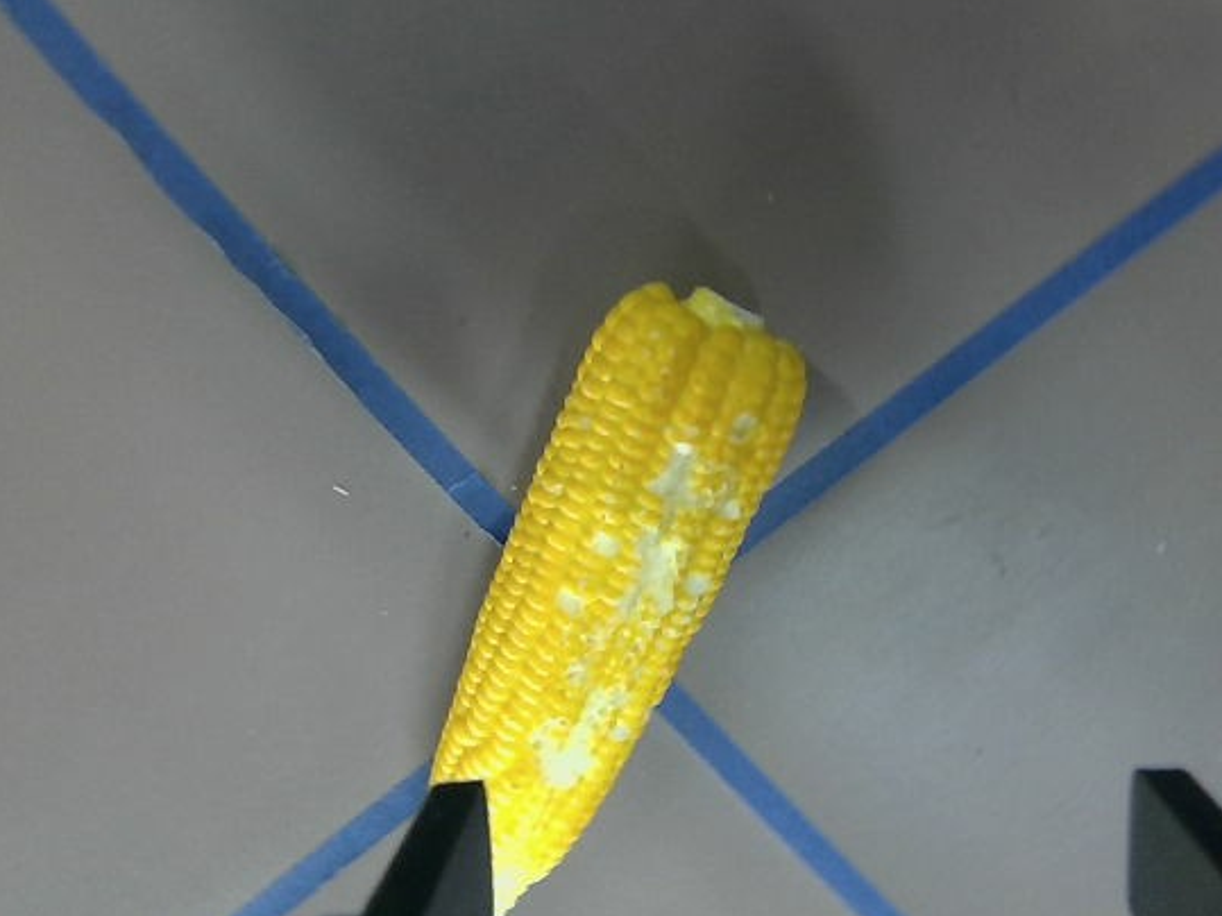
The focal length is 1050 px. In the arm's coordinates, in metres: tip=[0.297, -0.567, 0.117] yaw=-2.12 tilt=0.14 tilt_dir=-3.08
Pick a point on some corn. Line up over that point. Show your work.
Corn: at (681, 411)
Going straight down, the gripper lands at: (743, 575)
Gap right in the image ≈ -0.014 m
Gap up in the image ≈ 0.043 m
Image right, in the arm's axes = (cos(yaw), sin(yaw)) = (cos(-2.12), sin(-2.12)) = (-0.522, -0.853)
Image up, in the arm's axes = (-sin(yaw), cos(yaw)) = (0.853, -0.522)
Move = gap right × image right + gap up × image up = -0.014 × (-0.522, -0.853) + 0.043 × (0.853, -0.522) = (0.044, -0.011) m
New position = tip + move = (0.297, -0.567) + (0.044, -0.011) = (0.341, -0.578) m
Distance to move = √(0.044² + (-0.011)²) = 0.045 m
Already lined up (within 0.02 m)? 0.045 ≥ 0.02, so no
